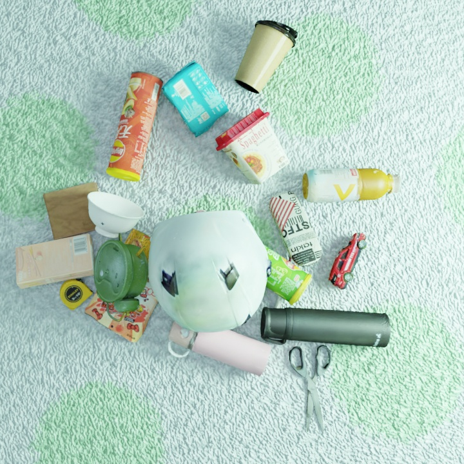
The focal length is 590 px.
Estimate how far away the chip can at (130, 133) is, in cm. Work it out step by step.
Edge pixels: (148, 73), (121, 179)
Real size across the view: about 22.4 cm
Size in the image = sqrt((148 - 121)^2 + (179 - 73)^2) = 109 px
Distance from the camera = focal length * real size / size in the image = 590 * 22.4 / 109 = 121.2 cm
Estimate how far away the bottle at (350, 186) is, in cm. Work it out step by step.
Edge pixels: (302, 186), (399, 183)
Real size across the view: about 19.6 cm
Size in the image = sqrt((399 - 302)^2 + (186 - 183)^2) = 97 px
Distance from the camera = focal length * real size / size in the image = 590 * 19.6 / 97 = 119.2 cm
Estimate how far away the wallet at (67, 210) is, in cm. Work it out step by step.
Edge pixels: (44, 202), (98, 189)
Real size across the view: about 11.5 cm
Size in the image = sqrt((98 - 44)^2 + (202 - 189)^2) = 56 px
Distance from the camera = focal length * real size / size in the image = 590 * 11.5 / 56 = 121.2 cm
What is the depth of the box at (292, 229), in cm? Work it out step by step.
Edge pixels: (281, 193), (311, 264)
Real size across the view: about 15.4 cm
Size in the image = sqrt((311 - 281)^2 + (264 - 193)^2) = 77 px
Distance from the camera = focal length * real size / size in the image = 590 * 15.4 / 77 = 118.0 cm
